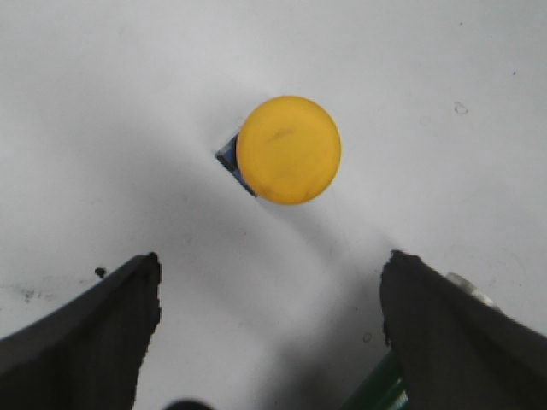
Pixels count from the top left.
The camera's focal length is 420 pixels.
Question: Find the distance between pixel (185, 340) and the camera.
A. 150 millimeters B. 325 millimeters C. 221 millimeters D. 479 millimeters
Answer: C.

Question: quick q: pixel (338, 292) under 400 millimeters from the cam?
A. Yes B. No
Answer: A.

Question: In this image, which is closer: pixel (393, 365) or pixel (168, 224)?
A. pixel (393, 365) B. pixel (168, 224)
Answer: A.

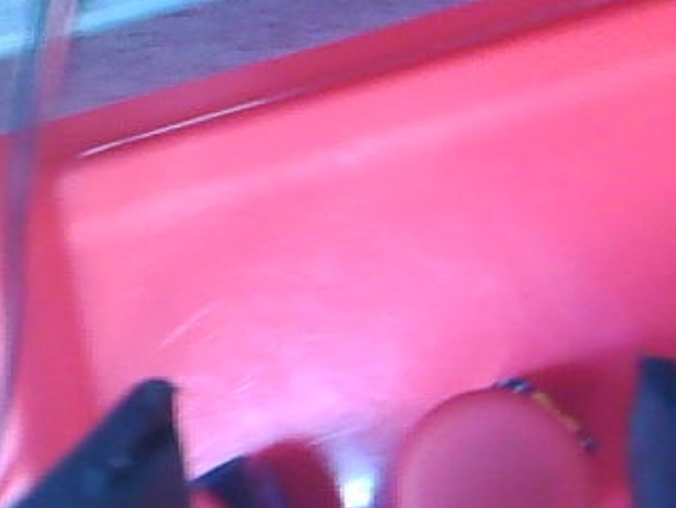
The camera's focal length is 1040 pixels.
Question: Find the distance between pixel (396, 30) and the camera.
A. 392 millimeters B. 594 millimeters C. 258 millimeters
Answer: C.

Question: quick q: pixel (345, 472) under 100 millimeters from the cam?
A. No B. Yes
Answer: A.

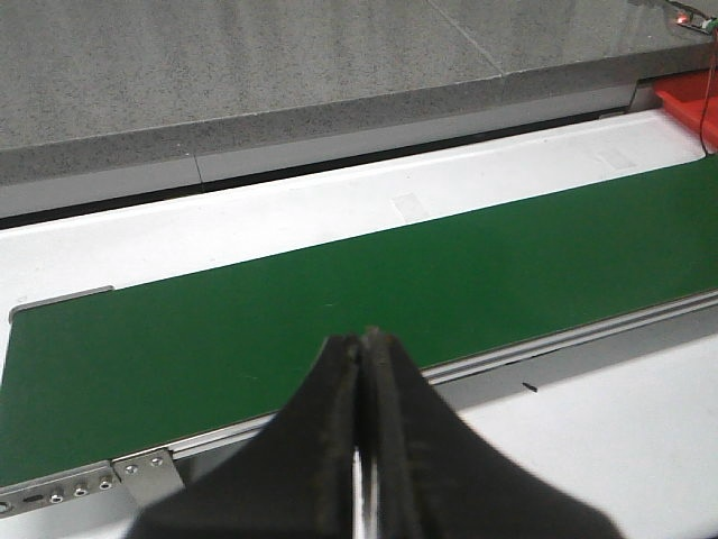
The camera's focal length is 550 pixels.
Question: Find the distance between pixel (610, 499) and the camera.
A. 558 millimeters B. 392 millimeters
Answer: B.

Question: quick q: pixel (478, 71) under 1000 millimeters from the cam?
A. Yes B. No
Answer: A.

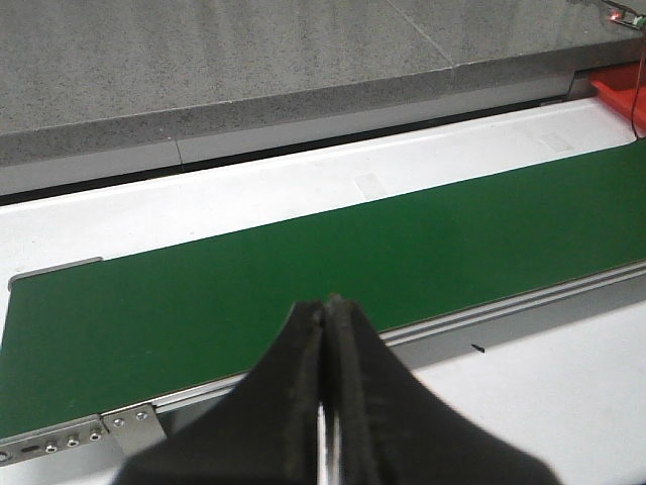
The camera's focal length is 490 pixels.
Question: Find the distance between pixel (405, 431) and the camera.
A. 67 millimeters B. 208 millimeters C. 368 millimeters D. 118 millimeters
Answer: A.

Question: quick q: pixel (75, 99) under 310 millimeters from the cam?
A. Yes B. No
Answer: B.

